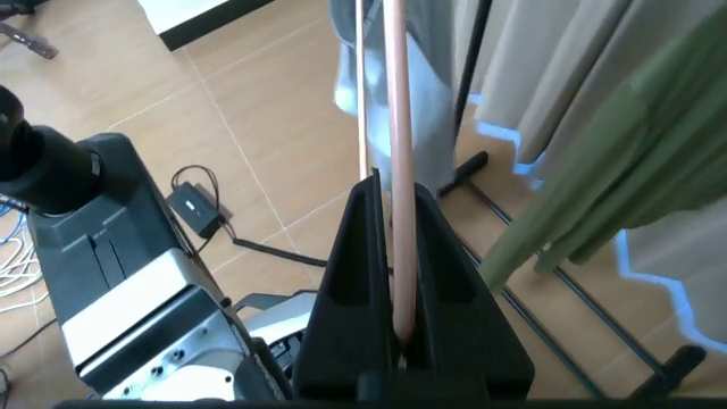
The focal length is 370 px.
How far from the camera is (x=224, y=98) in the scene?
4.951 ft

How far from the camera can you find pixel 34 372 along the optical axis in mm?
1156

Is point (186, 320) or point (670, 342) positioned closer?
point (186, 320)

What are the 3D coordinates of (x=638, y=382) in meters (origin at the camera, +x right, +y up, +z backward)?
(0.682, -0.436, -0.901)

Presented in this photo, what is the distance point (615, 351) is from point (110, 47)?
233.0cm

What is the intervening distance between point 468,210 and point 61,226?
935mm

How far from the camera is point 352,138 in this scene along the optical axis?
1339mm

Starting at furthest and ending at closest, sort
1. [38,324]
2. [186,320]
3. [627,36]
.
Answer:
1. [38,324]
2. [627,36]
3. [186,320]

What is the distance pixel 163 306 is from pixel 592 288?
1041 millimetres

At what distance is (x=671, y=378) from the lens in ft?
2.891

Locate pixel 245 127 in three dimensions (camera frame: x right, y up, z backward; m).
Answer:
(-0.452, 0.302, -1.432)

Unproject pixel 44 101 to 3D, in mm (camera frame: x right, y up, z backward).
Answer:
(-1464, 479, -1677)

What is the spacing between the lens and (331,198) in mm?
1262

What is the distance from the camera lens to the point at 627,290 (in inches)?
38.52

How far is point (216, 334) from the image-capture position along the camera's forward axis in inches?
15.16

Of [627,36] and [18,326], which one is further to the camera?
[18,326]

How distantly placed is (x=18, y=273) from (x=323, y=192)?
3.671 ft

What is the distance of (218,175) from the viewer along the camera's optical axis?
1.368 meters

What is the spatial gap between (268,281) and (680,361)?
1.122 metres

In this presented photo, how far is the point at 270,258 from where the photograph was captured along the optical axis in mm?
1206

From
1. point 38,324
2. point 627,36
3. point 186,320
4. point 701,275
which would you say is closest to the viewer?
point 186,320

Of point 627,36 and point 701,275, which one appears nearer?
point 627,36

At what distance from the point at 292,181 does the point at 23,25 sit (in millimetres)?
1881
